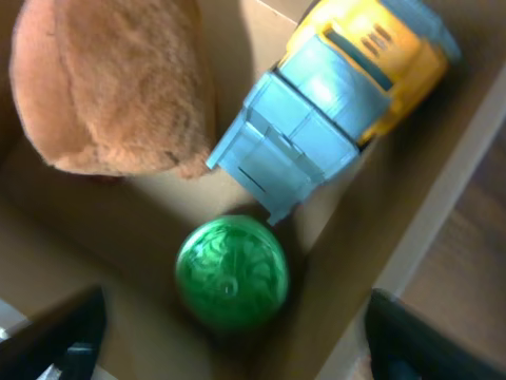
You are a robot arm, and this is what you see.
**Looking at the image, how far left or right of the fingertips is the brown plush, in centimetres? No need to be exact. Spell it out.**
four centimetres to the left

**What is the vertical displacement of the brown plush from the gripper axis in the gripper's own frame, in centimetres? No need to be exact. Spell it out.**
five centimetres up

